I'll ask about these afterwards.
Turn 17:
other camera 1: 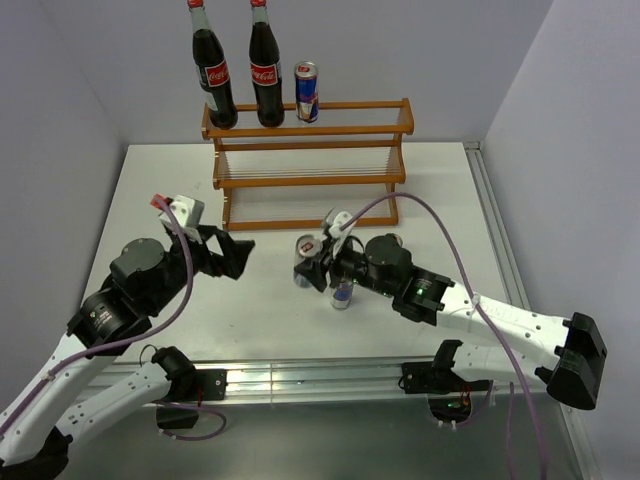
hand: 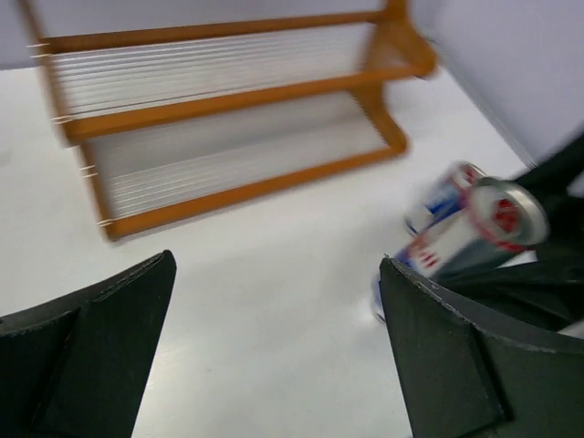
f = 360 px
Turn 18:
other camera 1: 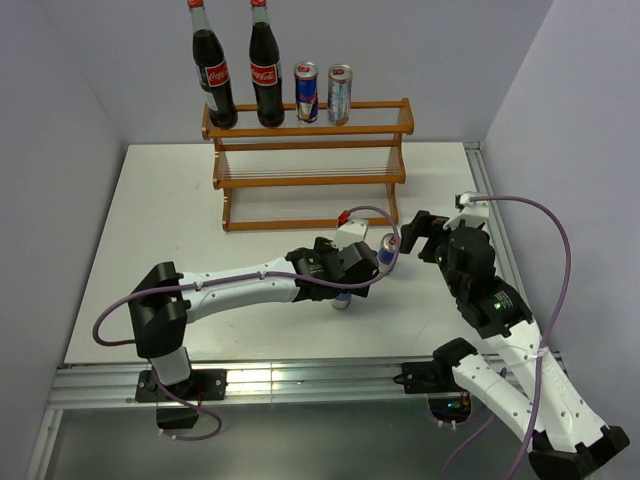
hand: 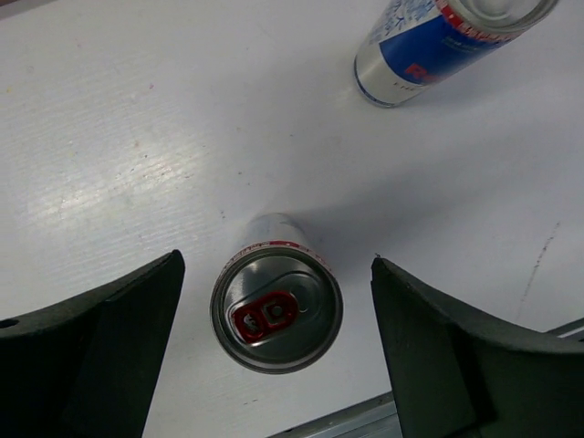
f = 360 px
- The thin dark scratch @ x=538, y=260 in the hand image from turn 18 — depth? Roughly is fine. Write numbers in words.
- Eleven inches.
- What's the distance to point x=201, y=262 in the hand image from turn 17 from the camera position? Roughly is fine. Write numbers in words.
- Eighteen inches.
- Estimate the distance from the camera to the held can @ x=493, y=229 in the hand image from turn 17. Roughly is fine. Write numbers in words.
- Eight inches.
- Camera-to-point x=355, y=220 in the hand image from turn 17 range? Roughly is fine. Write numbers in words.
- Twenty-two inches.
